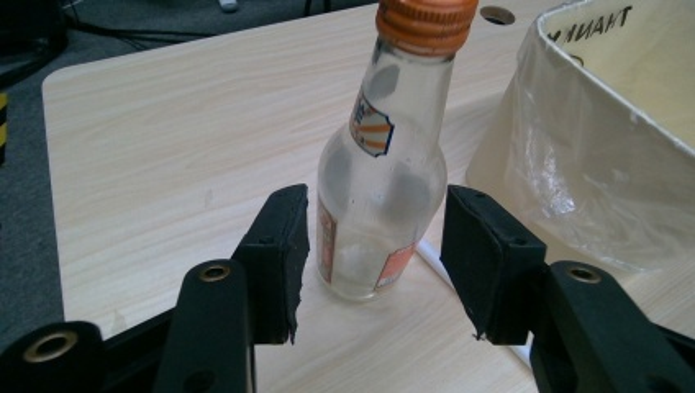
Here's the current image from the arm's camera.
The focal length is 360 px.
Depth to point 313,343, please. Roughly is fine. 24 centimeters
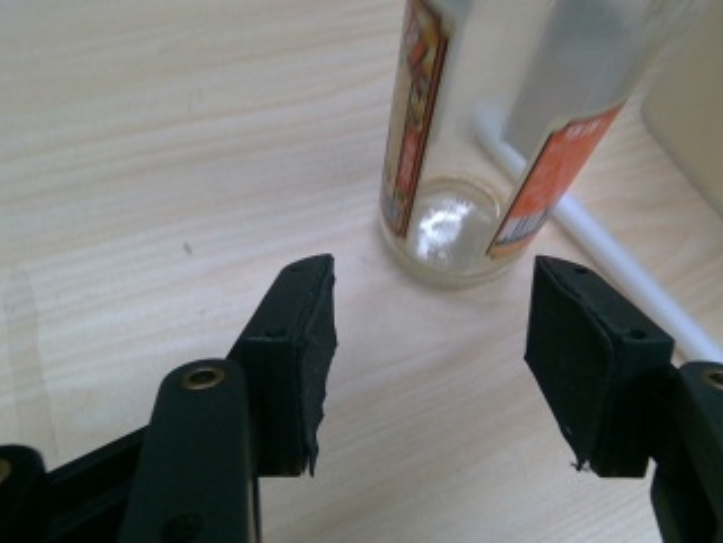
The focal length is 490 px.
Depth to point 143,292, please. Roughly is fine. 19 centimeters
